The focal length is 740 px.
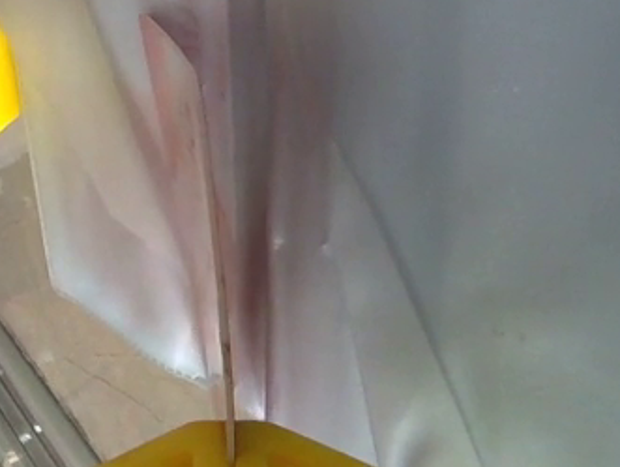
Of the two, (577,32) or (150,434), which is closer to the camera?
(577,32)

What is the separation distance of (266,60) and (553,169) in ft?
0.134

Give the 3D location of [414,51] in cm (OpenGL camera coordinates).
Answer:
(1.1, 1.9, -7.8)

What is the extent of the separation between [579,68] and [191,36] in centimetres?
5.7

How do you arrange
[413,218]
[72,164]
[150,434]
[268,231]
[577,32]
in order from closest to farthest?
[577,32]
[413,218]
[268,231]
[72,164]
[150,434]

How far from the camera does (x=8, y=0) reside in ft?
0.428

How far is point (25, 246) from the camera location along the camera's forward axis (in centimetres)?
22.6

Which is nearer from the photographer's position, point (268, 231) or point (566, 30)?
point (566, 30)

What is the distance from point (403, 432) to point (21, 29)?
98 mm

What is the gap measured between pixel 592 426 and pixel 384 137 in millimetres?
37

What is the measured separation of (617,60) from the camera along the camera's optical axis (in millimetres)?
64

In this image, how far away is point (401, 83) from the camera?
8.1cm

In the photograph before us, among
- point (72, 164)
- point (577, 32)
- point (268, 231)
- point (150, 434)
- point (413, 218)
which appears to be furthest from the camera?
point (150, 434)

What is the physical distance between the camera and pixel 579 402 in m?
0.079

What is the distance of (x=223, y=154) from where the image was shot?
10.9cm

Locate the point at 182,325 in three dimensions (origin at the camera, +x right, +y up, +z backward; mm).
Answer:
(-24, -17, -135)

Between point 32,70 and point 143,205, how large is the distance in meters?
0.037

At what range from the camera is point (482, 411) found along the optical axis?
91 mm

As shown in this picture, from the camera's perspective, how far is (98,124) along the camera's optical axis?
5.06 inches

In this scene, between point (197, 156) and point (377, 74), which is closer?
point (377, 74)

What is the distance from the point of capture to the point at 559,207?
0.239 ft

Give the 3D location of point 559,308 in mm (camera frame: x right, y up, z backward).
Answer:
(24, -7, -77)

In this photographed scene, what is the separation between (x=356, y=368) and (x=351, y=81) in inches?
1.59
